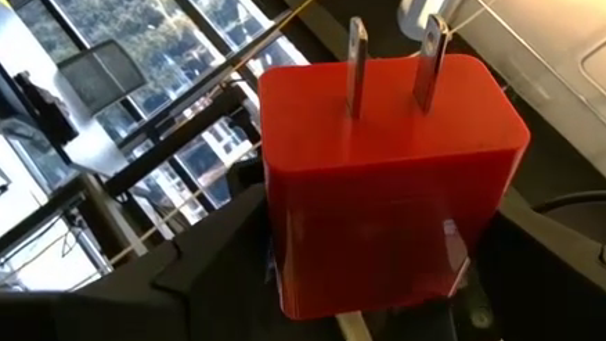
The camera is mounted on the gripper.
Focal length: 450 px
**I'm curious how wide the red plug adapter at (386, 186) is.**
4.5 centimeters

